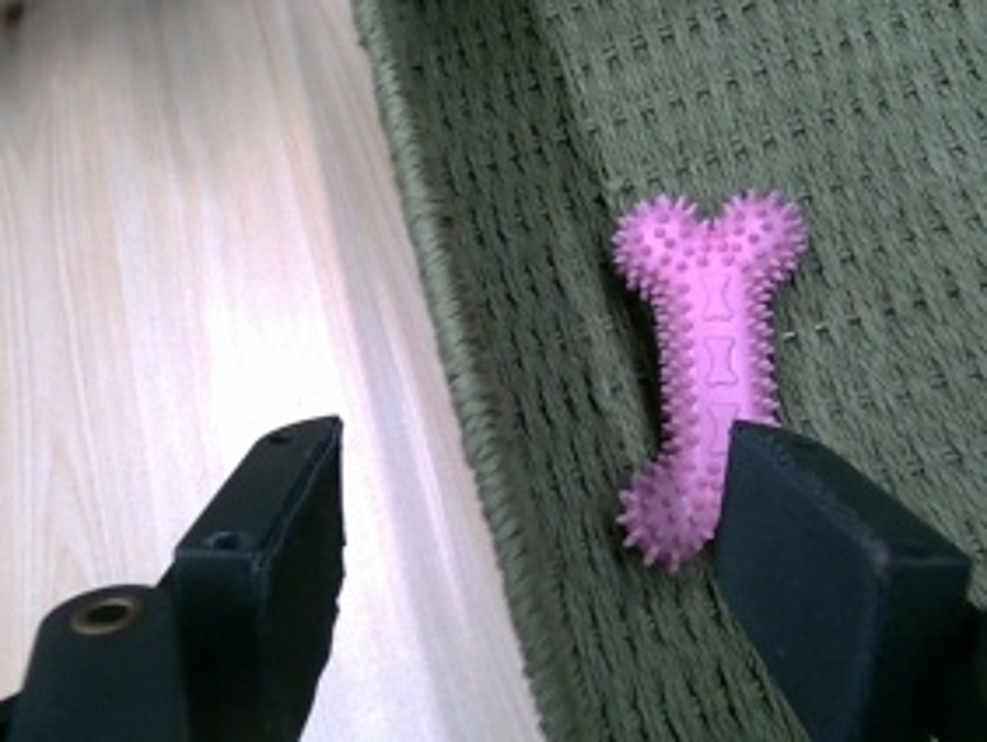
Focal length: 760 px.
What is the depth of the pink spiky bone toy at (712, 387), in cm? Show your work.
Physical size ≈ 9.5 cm
Edge pixels: (710, 219), (714, 527)
Size in the image = sqrt((714 - 710)^2 + (527 - 219)^2) = 308 px
Depth = focal length * physical size / size in the image = 760 * 9.5 / 308 = 23.4 cm
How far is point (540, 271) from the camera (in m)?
0.274
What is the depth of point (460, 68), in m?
0.304
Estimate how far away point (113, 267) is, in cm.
32.0
